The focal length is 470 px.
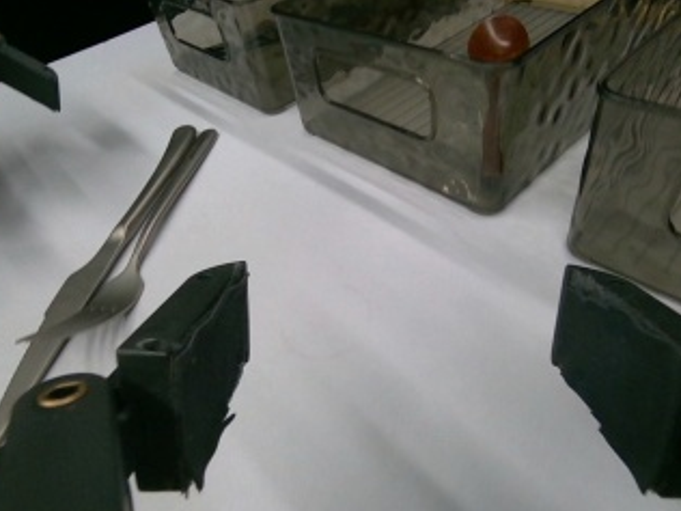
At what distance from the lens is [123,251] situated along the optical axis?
0.254 metres

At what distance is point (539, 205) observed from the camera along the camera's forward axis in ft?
0.737

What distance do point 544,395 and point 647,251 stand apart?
0.069 metres

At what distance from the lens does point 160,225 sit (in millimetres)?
266

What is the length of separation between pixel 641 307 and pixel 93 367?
0.678 ft

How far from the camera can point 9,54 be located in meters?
0.277

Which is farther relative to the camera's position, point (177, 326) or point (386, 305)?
point (386, 305)

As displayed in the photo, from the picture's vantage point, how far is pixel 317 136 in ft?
0.982

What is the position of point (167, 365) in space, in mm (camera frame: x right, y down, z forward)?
(-24, 15, 66)

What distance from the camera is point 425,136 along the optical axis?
0.737 ft

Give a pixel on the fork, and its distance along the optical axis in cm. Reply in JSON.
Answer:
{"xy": [119, 281], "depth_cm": 23.7}

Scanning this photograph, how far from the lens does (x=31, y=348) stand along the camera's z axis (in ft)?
0.713

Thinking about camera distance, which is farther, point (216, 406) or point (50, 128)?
point (50, 128)

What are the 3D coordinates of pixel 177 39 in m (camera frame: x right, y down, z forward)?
(-0.128, -0.170, 0.372)

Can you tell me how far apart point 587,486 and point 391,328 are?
8.5 cm

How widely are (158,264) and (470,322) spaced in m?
0.159

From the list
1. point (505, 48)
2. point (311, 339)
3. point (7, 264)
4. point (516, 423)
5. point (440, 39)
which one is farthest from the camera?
point (440, 39)

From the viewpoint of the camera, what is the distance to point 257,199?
0.873 ft
